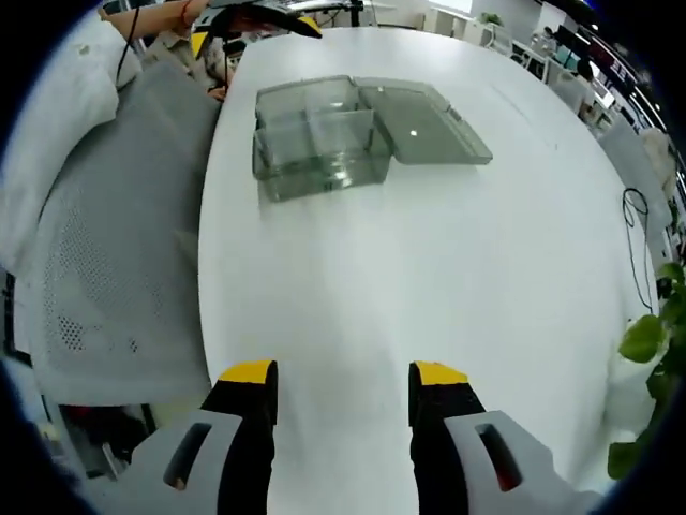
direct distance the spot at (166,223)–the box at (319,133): 176 millimetres
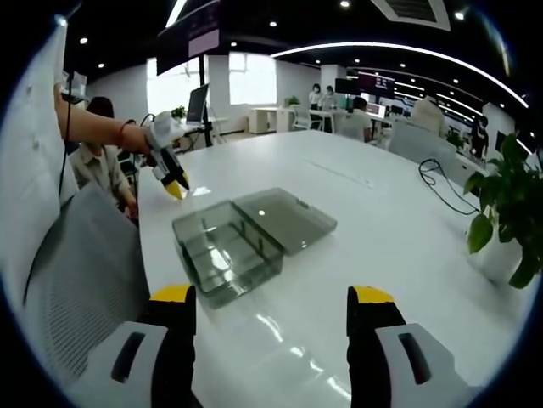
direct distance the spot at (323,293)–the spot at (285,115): 3987 millimetres
